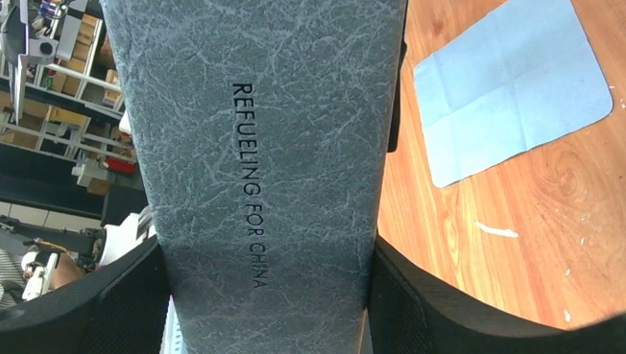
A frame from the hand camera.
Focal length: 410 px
Q1. If you stretched a string from the spot at pixel 103,342 straight to the spot at pixel 524,45, how long would it be in millimetres?
A1. 351

Q2. Note to self: check how much farther the spot at pixel 83,204 is from the camera than the spot at pixel 296,296. In millimetres, please.
A2. 4219

Q3. Checking: how far is the spot at pixel 524,45 from my camera right now in millimetres?
A3. 331

Q4. Looking at this photo, what's the depth of the spot at pixel 108,121 in millimetres?
A4. 4095

Q5. If I'm looking through this camera, how far away is the spot at pixel 83,116 in millimetres?
A5. 4245

Q6. The spot at pixel 616,99 and the spot at pixel 103,342: which one is nearer to the camera?
A6. spot at pixel 103,342

